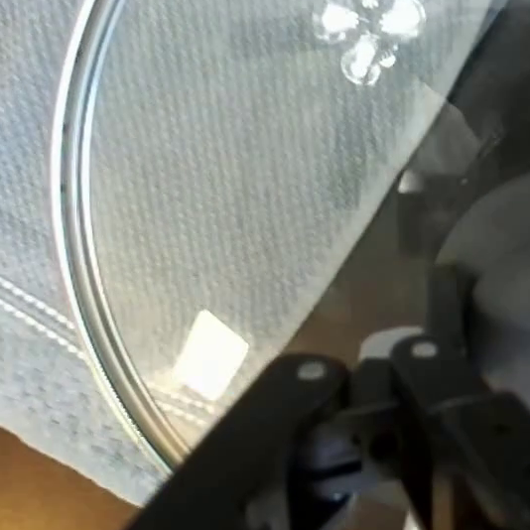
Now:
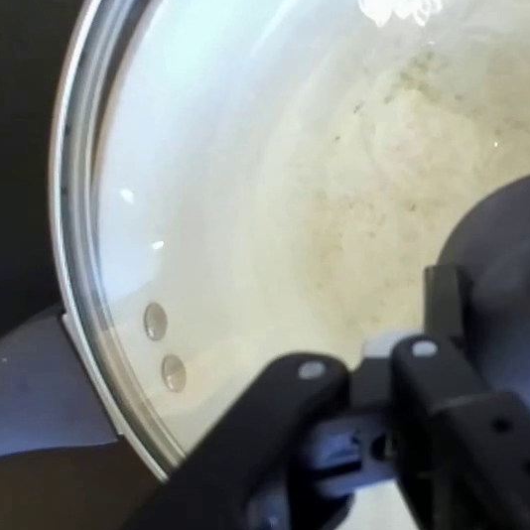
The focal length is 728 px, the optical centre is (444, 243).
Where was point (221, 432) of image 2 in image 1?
on the gripper
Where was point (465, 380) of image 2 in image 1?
on the gripper
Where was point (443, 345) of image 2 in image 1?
on the gripper
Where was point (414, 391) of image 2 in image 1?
on the gripper
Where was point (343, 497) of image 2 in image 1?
on the gripper
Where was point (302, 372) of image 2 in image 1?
on the gripper
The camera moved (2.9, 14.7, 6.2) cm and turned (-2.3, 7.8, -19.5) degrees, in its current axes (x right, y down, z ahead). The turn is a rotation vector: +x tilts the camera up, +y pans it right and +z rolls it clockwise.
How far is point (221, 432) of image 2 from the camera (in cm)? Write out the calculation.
Match in image 1: it moves with the camera, so can't triangulate
Estimated depth ~ 10.1 cm
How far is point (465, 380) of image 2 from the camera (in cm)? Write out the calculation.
Match in image 1: it moves with the camera, so can't triangulate
Estimated depth ~ 11.4 cm
